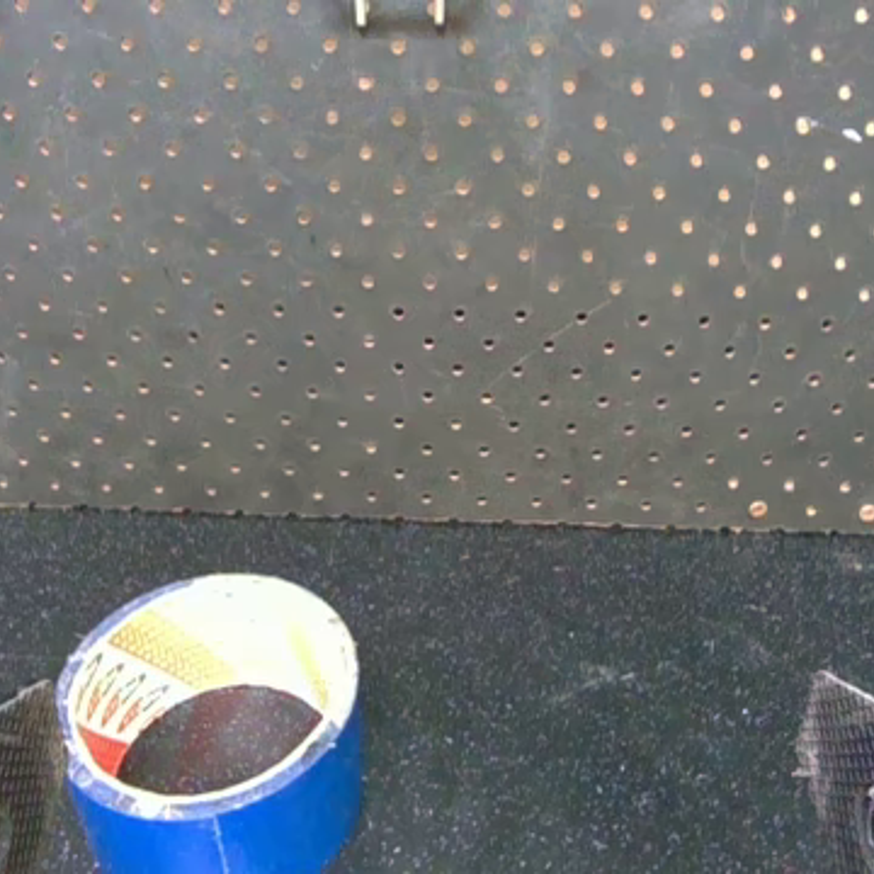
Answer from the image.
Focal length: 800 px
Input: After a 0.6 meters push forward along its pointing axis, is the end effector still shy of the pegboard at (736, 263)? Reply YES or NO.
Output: NO
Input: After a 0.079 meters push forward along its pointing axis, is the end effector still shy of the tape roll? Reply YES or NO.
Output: YES
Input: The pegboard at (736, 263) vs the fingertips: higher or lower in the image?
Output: Higher
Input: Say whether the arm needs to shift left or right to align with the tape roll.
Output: Left
